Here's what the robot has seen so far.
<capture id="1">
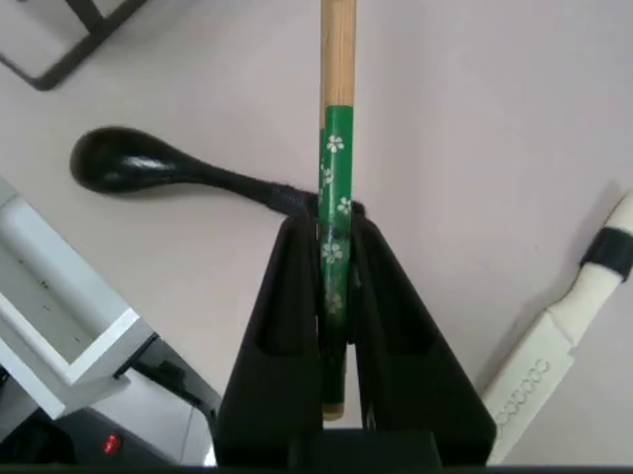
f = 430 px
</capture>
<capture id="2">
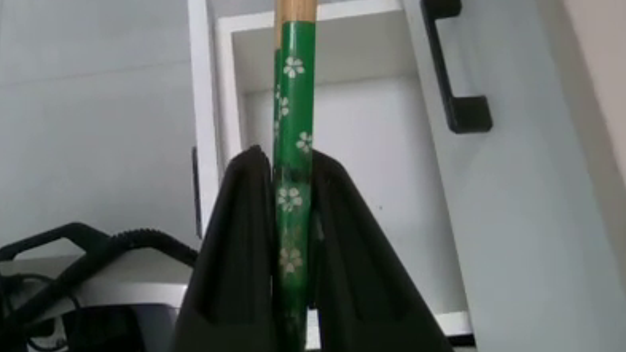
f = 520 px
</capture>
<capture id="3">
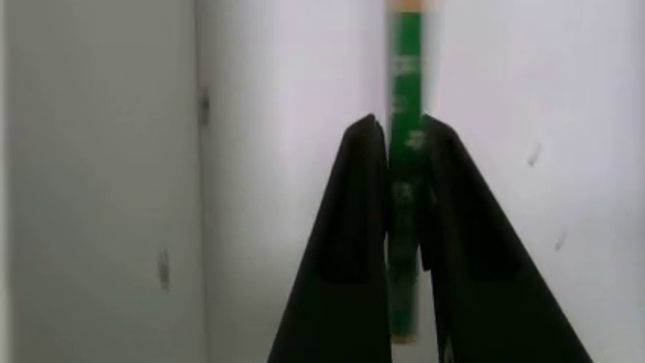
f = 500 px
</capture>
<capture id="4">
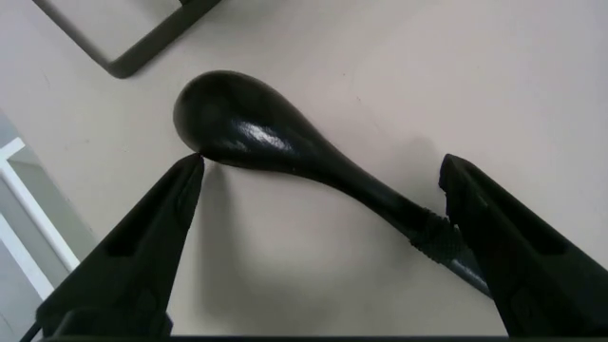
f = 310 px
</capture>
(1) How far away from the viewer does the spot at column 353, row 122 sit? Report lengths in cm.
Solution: 12.3
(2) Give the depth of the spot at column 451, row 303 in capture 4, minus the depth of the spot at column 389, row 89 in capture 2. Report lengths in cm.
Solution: -52.8
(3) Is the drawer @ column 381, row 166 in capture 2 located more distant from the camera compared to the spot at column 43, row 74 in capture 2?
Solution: no
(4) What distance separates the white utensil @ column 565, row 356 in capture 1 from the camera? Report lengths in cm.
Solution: 22.8
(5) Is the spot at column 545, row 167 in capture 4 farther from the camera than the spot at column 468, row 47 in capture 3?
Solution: no
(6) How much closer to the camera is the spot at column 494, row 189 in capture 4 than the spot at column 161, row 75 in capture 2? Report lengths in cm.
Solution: 95.0
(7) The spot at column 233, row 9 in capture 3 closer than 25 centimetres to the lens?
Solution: yes
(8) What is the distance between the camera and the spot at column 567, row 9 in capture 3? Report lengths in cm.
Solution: 20.2
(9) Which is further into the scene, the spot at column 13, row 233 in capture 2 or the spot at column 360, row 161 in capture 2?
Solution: spot at column 13, row 233 in capture 2
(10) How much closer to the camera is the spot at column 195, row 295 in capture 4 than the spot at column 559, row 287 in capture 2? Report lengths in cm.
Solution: 15.4
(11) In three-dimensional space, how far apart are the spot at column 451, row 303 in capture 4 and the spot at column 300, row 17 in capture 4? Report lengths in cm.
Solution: 12.9
